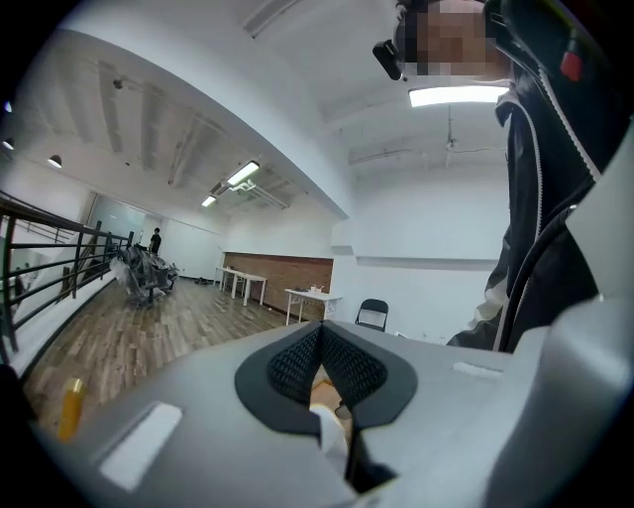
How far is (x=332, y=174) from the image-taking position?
2.037 m

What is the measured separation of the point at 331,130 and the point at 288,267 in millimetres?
2936

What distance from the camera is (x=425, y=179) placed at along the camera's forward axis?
2.089 meters

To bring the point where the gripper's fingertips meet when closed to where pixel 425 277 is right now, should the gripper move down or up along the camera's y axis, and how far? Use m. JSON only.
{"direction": "down", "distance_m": 0.379}

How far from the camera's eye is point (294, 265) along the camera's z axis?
3475 mm

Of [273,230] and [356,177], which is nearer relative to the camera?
[356,177]

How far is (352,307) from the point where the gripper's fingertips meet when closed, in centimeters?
256.6

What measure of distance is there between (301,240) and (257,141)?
95.80 inches

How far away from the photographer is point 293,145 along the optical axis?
1.392 meters

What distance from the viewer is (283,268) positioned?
11.975ft

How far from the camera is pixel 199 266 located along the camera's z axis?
15.882 ft

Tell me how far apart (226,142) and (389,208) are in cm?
347.2

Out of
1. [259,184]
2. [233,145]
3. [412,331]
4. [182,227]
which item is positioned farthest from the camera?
[182,227]

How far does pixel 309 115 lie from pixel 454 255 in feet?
9.063

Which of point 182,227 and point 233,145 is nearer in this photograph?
point 233,145

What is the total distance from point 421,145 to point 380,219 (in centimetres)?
144.8

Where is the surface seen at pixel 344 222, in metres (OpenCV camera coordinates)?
(0.452, -0.458, 2.602)

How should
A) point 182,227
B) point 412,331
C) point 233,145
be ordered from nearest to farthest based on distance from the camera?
point 412,331 → point 233,145 → point 182,227

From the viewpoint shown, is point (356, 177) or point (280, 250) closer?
point (356, 177)

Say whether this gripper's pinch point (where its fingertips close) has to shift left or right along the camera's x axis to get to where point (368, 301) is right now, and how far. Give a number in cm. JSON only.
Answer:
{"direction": "right", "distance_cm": 79.5}

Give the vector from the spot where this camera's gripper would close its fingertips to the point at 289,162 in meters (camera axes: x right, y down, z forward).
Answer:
(-0.304, -0.936, 1.281)

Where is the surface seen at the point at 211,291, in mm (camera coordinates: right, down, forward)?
(-3282, 1309, 3914)

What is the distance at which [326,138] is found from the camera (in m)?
1.890

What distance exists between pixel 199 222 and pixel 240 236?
72.88 inches

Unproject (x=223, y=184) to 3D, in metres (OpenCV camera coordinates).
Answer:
(-2.277, -1.542, 3.058)

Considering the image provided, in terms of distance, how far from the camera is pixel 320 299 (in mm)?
2086

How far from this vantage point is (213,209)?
5188mm
